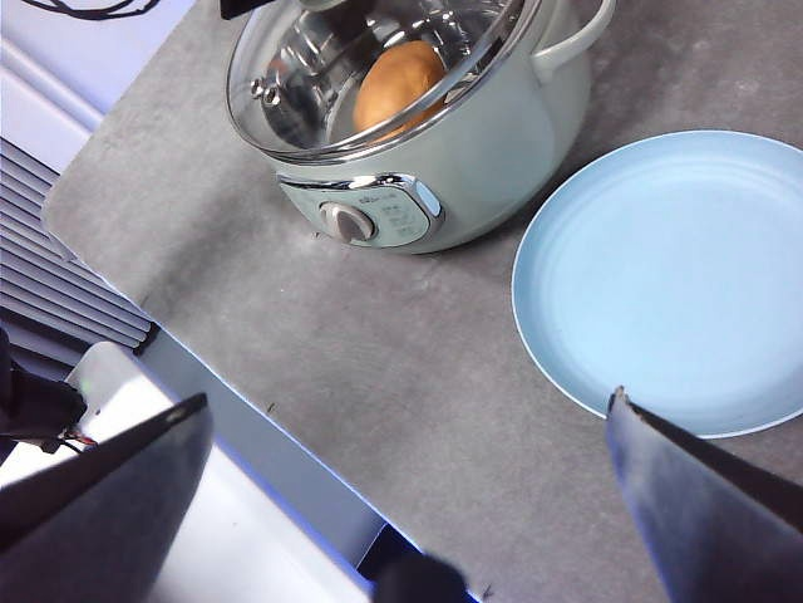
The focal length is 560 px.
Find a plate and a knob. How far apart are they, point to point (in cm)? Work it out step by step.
Plate: pixel (659, 264), depth ≈ 36.4 cm
Knob: pixel (346, 222), depth ≈ 38.0 cm
Offset across the image ≈ 20.5 cm
Depth offset = 38.0 − 36.4 = 1.6 cm
Distance = √(offset across the image² + depth offset²) = √(20.5² + 1.6²) = 20.6 cm
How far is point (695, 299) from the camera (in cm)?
34.6
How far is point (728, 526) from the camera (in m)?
0.091
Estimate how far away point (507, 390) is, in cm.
37.9
